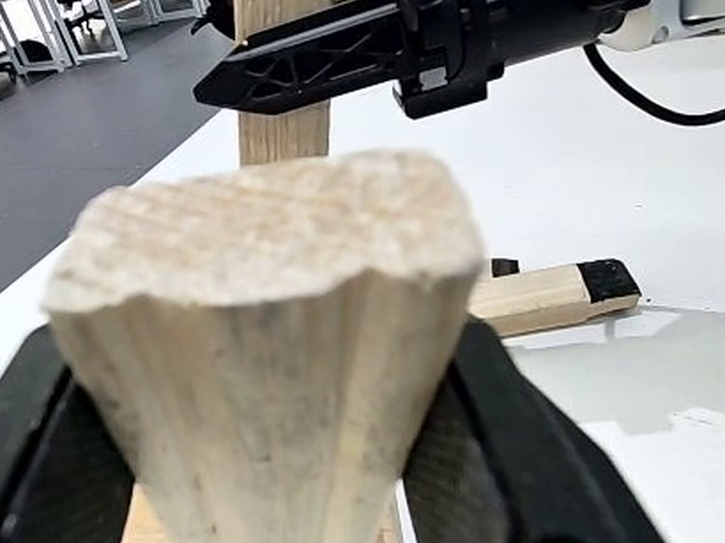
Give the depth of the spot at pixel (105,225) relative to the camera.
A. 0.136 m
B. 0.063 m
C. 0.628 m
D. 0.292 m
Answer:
B.
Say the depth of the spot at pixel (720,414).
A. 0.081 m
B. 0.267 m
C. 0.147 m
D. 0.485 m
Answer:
B.
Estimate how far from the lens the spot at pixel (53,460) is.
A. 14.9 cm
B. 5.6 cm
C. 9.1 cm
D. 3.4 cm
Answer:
B.
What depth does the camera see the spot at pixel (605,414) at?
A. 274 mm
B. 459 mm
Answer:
A.
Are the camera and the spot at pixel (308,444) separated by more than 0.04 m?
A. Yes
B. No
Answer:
A.
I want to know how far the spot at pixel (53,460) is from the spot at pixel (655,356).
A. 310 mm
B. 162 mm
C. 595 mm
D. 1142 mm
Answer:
A.
